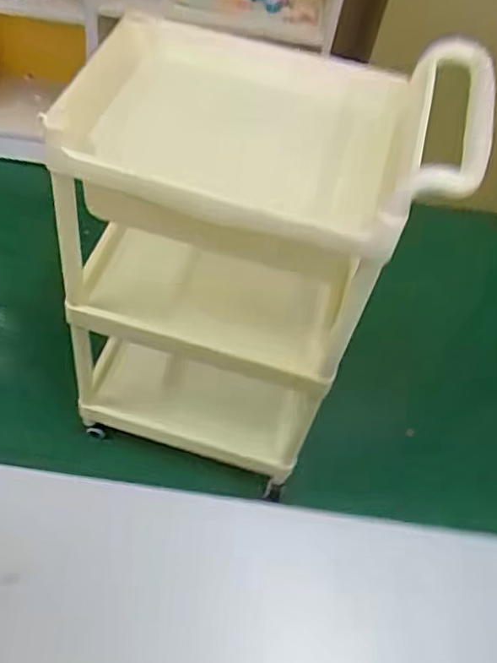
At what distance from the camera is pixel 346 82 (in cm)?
104.4

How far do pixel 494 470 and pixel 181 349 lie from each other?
1405mm

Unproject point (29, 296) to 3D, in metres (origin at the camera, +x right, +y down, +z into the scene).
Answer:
(-0.604, -0.092, 1.699)

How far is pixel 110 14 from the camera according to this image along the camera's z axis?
64.44 inches

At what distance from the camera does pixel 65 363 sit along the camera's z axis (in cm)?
175.3

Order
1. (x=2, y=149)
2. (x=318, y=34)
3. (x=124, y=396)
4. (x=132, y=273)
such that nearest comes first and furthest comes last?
1. (x=132, y=273)
2. (x=124, y=396)
3. (x=318, y=34)
4. (x=2, y=149)

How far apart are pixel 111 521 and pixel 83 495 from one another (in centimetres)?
3.1

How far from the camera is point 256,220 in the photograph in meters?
0.837

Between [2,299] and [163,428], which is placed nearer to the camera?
[163,428]

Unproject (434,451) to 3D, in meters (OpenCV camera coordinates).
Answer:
(0.638, 0.421, 2.189)

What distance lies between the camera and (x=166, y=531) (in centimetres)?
49.3

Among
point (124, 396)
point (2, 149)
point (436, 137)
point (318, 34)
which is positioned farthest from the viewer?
point (2, 149)

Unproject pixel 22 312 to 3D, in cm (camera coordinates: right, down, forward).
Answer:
(-63.0, -4.9, 170.8)

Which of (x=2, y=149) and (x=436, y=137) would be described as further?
(x=2, y=149)

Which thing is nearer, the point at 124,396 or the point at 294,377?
the point at 294,377

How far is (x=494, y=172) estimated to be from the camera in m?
2.101

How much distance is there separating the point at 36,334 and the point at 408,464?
1366mm

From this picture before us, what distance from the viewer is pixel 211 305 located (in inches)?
47.71

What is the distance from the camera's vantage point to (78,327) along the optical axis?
1.124m

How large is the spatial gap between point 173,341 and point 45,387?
84.6 cm

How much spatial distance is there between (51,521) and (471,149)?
617 mm

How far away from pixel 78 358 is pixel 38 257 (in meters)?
0.635

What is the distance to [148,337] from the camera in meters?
1.081
